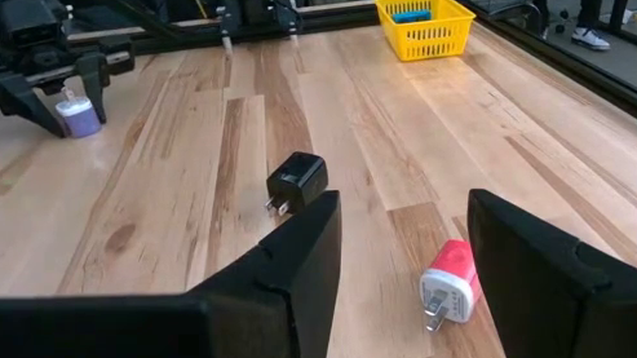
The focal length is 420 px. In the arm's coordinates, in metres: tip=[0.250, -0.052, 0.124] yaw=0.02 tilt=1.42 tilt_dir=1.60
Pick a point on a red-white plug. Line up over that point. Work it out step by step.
Red-white plug: at (449, 283)
Going straight down, the gripper lands: below the image
Offset right in the image ≈ 0.023 m
Offset up in the image ≈ 0.067 m
Image right, in the arm's axes = (cos(yaw), sin(yaw)) = (cos(0.02), sin(0.02)) = (1.000, 0.020)
Image up, in the arm's axes = (-sin(yaw), cos(yaw)) = (-0.020, 1.000)
Move = offset right × image right + offset up × image up = 0.023 × (1.000, 0.020) + 0.067 × (-0.020, 1.000) = (0.022, 0.067) m
Goal = tip + move = (0.250, -0.052) + (0.022, 0.067) = (0.272, 0.015) m
Length of the move = √(0.022² + 0.067²) = 0.071 m
Already lined up (within 0.02 m)? 0.071 ≥ 0.02, so no
